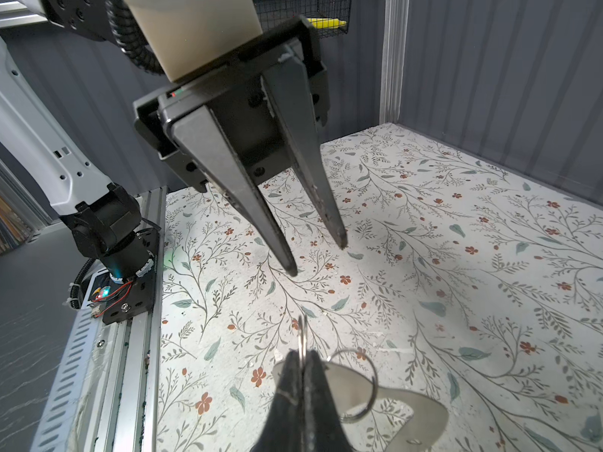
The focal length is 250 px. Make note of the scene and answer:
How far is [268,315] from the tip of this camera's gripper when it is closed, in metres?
0.277

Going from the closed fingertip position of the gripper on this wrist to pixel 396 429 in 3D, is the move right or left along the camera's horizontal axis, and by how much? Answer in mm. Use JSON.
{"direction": "right", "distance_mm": 91}

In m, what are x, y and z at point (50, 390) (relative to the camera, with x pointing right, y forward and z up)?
(-0.314, 0.324, -0.193)

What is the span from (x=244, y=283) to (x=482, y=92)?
0.646 metres

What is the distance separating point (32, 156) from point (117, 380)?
28.4cm

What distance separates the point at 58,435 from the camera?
0.285 meters

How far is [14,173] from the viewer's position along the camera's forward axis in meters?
0.574

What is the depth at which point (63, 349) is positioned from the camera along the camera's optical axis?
364 mm

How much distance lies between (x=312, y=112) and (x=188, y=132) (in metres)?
0.058

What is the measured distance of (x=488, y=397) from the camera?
0.836ft

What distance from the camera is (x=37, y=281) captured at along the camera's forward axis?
479 mm

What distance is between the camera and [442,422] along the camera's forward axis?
245 mm

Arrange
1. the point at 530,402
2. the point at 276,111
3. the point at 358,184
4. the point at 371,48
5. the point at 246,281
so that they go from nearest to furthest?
the point at 276,111 < the point at 530,402 < the point at 246,281 < the point at 358,184 < the point at 371,48

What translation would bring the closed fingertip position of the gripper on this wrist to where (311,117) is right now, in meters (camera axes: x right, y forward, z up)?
(0.005, 0.020, 0.095)

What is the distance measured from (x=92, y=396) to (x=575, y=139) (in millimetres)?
829

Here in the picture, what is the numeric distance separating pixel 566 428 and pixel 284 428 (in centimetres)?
32.2

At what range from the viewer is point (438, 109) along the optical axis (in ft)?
2.276

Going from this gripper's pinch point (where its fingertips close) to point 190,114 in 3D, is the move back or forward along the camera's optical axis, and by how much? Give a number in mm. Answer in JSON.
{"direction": "forward", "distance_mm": 22}

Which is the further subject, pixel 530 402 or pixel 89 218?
pixel 89 218

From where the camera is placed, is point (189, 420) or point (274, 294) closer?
point (189, 420)

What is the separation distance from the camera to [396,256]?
40.5 centimetres

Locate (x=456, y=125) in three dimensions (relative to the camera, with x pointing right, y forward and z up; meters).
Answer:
(0.408, 0.655, 0.248)

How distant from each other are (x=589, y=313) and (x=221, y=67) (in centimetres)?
45.1

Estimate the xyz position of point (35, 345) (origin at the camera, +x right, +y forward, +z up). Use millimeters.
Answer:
(-387, 377, -163)

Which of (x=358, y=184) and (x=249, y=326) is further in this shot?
(x=358, y=184)

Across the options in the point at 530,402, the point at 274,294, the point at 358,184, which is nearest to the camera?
the point at 530,402

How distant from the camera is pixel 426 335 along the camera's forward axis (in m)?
0.308
